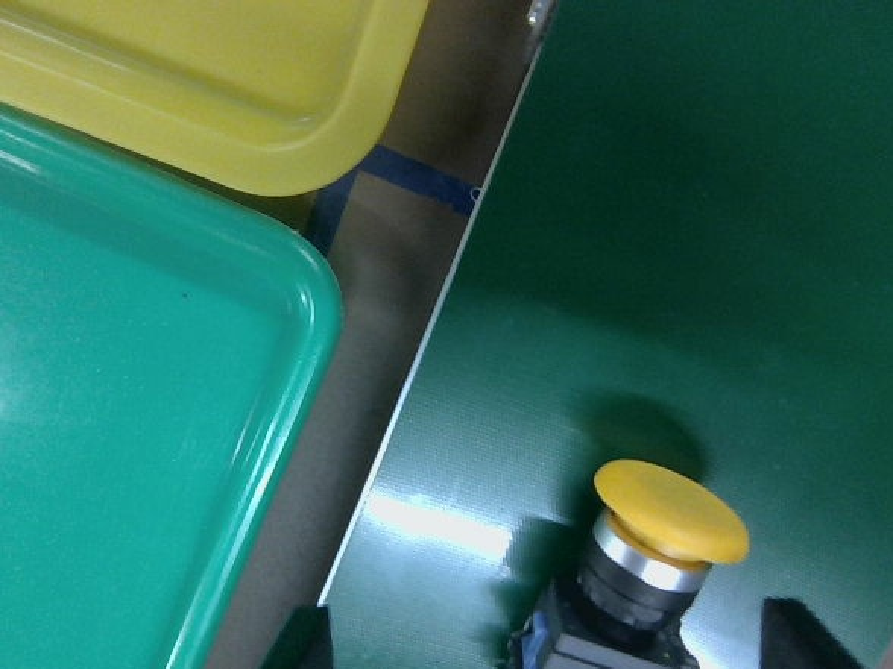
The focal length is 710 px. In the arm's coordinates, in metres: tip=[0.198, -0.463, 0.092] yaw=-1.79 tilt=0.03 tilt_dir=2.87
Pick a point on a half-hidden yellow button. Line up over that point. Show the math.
Half-hidden yellow button: at (656, 569)
Going straight down, the gripper lands at: (535, 582)
Gap right in the image ≈ 0.026 m
Gap up in the image ≈ 0.010 m
Image right, in the arm's axes = (cos(yaw), sin(yaw)) = (cos(-1.79), sin(-1.79)) = (-0.217, -0.976)
Image up, in the arm's axes = (-sin(yaw), cos(yaw)) = (0.976, -0.217)
Move = gap right * image right + gap up * image up = 0.026 * (-0.217, -0.976) + 0.010 * (0.976, -0.217) = (0.004, -0.028) m
Goal = tip + move = (0.198, -0.463) + (0.004, -0.028) = (0.202, -0.491) m
Distance to move = sqrt(0.004^2 + (-0.028)^2) = 0.028 m
Lined up to begin with (within 0.02 m)? 0.028 >= 0.02, so no
